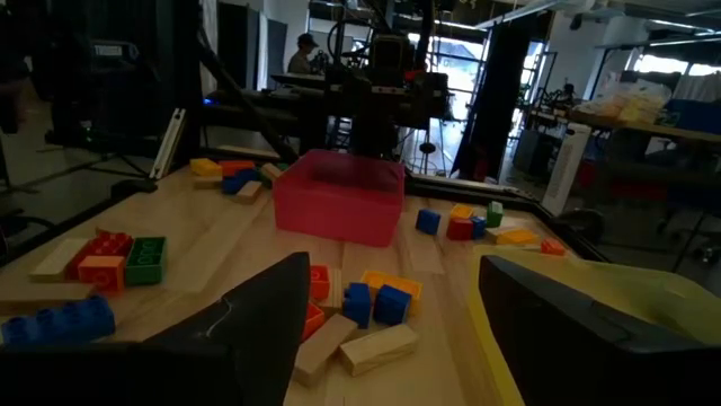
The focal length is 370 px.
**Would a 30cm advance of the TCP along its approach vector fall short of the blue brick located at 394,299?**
No

